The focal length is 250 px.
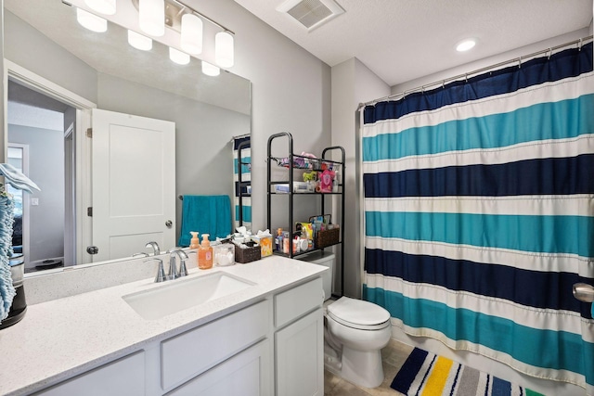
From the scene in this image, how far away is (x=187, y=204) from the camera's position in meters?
1.41

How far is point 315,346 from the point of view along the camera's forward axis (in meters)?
1.35

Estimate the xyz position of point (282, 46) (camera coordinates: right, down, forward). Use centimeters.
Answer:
(-11, -120, 199)

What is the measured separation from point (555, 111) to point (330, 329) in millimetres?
1890

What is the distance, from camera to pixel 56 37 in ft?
3.45

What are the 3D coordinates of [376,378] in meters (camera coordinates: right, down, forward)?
(0.51, 1.16, 1.61)

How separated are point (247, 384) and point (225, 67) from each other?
1.70 m

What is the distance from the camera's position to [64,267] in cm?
105

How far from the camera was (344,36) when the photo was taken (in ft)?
6.48

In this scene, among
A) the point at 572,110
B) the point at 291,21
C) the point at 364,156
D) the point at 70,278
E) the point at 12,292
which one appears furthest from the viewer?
the point at 364,156

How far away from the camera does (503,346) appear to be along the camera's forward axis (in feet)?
5.33

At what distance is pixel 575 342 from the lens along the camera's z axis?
54.8 inches

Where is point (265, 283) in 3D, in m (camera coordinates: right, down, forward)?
(-0.15, 0.40, 1.17)

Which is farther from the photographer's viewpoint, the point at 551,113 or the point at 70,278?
the point at 551,113

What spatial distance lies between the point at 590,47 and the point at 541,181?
72cm

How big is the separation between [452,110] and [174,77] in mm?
1849

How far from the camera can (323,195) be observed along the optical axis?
227 centimetres

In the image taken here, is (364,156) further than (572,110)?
Yes

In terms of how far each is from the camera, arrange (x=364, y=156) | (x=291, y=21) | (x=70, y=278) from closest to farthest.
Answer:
(x=70, y=278) → (x=291, y=21) → (x=364, y=156)

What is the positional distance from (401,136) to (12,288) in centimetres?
227

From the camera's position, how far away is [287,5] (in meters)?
1.64

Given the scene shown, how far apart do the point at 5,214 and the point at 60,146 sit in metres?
0.38

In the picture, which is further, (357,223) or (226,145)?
(357,223)
